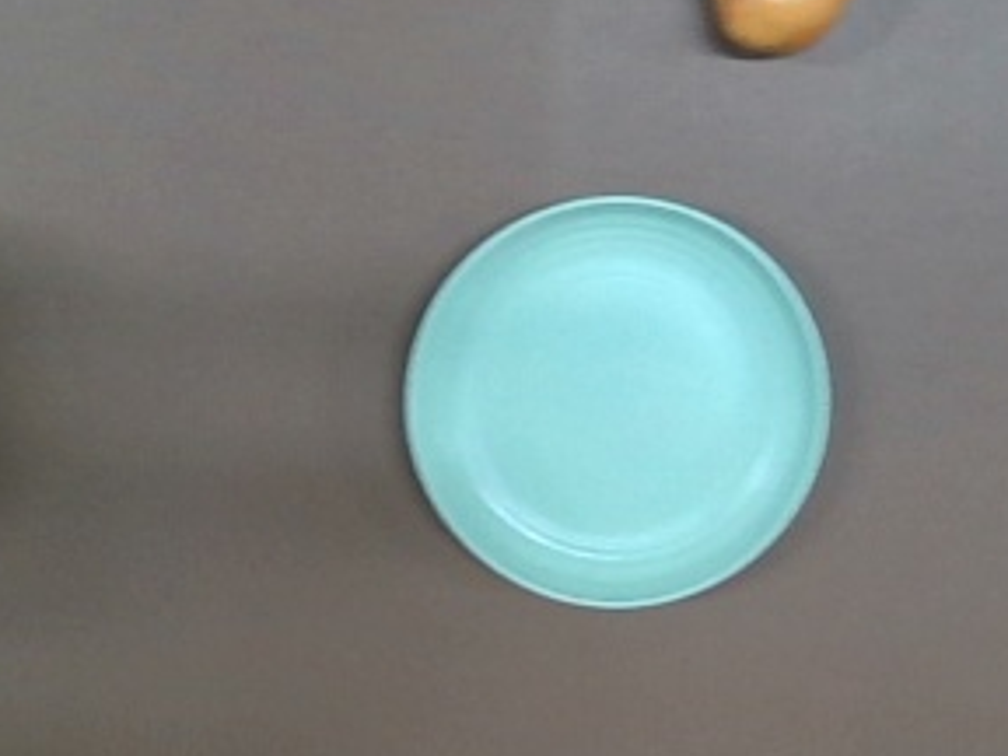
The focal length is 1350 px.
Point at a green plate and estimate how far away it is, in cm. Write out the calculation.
Location: (617, 400)
Edges: (404, 402), (831, 402)
Size in pixels = 831 - 404 = 427 px
Physical size ≈ 20.2 cm
Depth = focal length × physical size / size in pixels = 1350 × 20.2 / 427 = 63.9 cm
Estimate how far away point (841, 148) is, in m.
0.649
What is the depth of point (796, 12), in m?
0.593
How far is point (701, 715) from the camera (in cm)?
69.0
